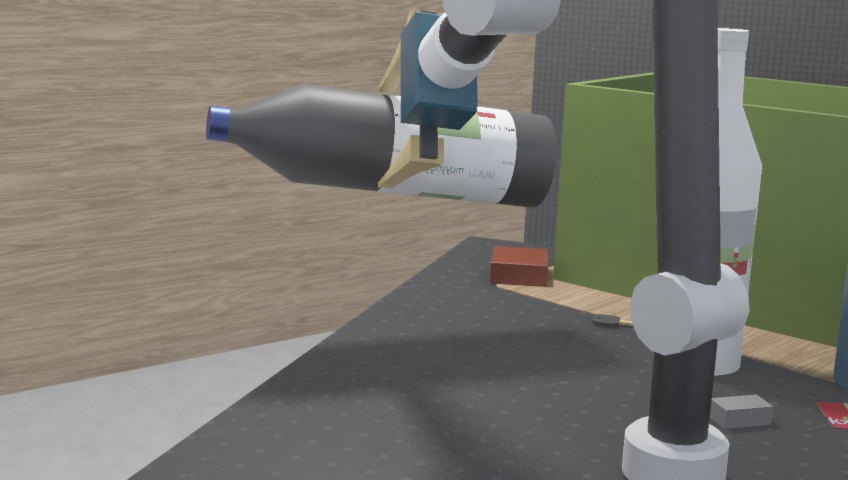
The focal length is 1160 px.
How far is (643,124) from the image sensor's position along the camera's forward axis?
120.6 centimetres

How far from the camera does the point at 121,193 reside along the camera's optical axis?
340.9 centimetres

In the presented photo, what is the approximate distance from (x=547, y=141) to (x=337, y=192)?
282.9 centimetres

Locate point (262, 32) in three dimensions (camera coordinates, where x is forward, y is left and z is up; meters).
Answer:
(3.567, 0.495, 0.636)

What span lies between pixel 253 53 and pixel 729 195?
8.986 feet

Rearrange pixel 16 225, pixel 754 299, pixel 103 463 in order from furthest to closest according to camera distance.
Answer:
pixel 16 225 → pixel 103 463 → pixel 754 299

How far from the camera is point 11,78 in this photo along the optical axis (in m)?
3.147

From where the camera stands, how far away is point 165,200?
137.72 inches

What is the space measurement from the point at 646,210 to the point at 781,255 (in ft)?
0.494

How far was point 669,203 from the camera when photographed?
2.543 ft

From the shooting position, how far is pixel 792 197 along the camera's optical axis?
3.672ft

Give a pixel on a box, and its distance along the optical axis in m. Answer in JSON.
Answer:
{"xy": [519, 266], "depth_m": 1.277}

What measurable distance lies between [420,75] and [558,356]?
1.063ft

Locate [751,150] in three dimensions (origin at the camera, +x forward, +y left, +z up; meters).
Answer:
(1.001, -0.282, 0.077)

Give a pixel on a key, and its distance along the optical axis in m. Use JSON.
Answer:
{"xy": [609, 320], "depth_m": 1.161}

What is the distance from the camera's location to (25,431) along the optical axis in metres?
3.097

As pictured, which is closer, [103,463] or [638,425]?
[638,425]

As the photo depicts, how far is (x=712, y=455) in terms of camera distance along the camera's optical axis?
79.5 cm

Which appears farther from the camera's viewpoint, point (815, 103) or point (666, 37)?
point (815, 103)
